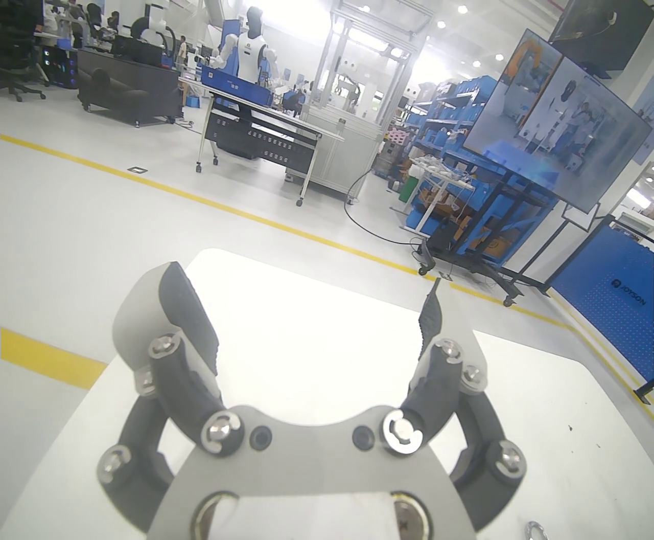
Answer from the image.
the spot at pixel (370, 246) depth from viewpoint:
236 centimeters
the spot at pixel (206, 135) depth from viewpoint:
221 centimeters
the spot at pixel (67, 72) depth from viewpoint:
296 centimeters
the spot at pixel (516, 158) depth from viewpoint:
182 centimeters
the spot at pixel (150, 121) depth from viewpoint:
303 centimeters
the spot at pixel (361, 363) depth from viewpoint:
37 centimeters
